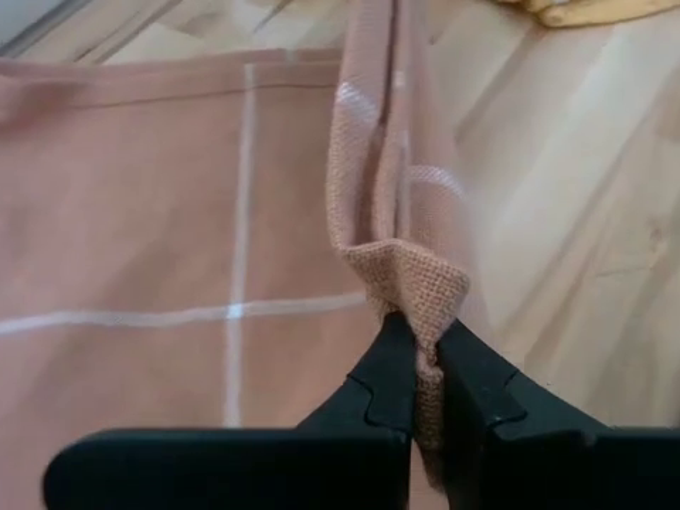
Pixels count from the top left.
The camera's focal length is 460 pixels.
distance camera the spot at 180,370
19.5 cm
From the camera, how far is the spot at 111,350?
20.2 cm
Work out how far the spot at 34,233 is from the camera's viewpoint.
23.9 cm
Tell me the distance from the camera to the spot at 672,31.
25.2 cm
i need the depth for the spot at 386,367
7.5 cm
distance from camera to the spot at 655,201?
20.2 cm
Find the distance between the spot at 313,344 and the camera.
19.0 cm
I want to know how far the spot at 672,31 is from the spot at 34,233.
36.5 cm
